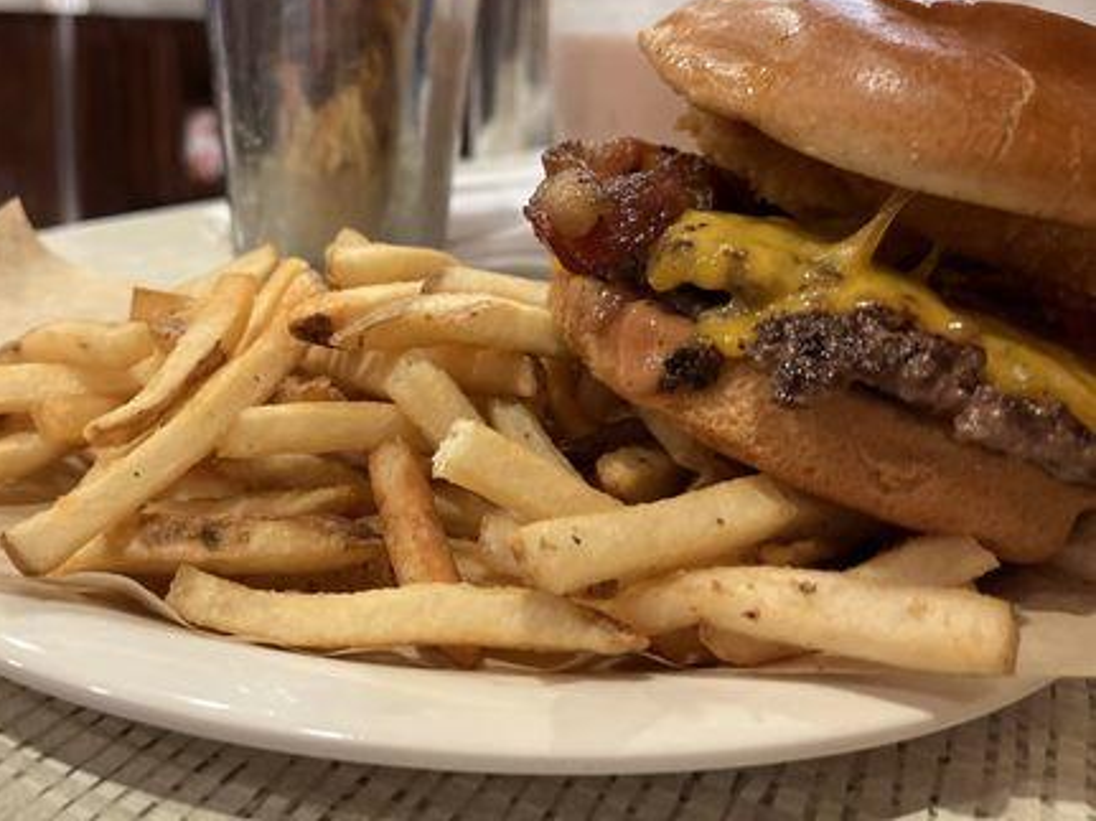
Q: For the log: distance between the french fry @ (397,618) and the white ceramic plate @ (420,700), in m?
A: 0.019 m.
Q: Which object has the greater depth, the white ceramic plate @ (420,700) or the pile of french fries @ (420,484)?
A: The pile of french fries.
Q: how far is it the pile of french fries @ (420,484) to the toasted brioche bun @ (830,435)
(in m)
A: 0.076 m.
